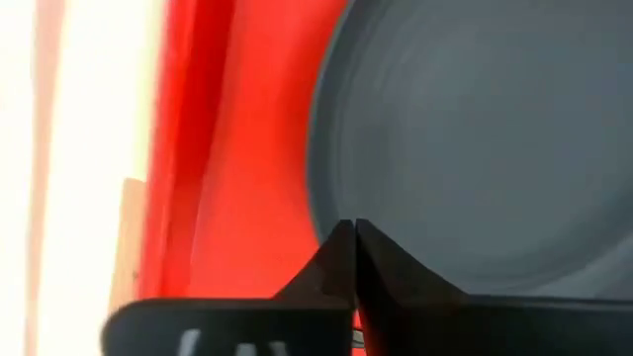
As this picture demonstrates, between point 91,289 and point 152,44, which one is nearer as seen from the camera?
point 152,44

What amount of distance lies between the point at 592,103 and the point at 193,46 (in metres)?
0.172

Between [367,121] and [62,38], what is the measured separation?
124 millimetres

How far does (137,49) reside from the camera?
126mm

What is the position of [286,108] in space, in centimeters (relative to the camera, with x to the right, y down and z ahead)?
(-1.4, -3.1, 13.7)

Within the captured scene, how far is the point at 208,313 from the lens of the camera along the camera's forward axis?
3.5cm

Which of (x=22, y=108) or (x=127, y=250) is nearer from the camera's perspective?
(x=22, y=108)

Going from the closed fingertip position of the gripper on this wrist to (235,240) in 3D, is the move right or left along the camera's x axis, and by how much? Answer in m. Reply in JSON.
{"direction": "left", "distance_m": 0.052}

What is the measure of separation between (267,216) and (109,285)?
0.093 m

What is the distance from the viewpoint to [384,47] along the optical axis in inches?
5.20

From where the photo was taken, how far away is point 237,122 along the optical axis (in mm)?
138

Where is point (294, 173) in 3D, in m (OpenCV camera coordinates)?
(-0.012, -0.003, 0.149)

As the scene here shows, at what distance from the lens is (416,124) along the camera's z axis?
0.470ft

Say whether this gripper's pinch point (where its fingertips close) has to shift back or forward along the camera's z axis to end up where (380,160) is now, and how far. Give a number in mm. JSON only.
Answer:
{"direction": "forward", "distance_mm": 38}

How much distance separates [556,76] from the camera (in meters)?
0.139

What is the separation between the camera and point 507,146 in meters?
0.149

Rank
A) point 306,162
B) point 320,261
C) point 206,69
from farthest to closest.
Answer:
point 306,162, point 206,69, point 320,261

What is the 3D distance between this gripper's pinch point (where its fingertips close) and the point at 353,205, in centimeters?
4.4

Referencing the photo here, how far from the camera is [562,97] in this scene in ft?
0.467

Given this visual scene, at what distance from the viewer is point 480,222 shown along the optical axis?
0.524 feet

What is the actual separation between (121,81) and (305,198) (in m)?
0.091

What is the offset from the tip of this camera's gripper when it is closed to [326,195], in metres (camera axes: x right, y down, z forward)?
(-0.007, -0.011, 0.040)

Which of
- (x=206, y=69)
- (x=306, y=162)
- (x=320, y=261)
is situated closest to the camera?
(x=320, y=261)

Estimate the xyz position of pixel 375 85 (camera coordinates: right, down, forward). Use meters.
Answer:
(0.024, -0.040, 0.137)

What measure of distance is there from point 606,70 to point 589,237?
0.084 metres

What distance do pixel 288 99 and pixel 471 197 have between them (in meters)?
0.099

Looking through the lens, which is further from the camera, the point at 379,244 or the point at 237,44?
the point at 237,44
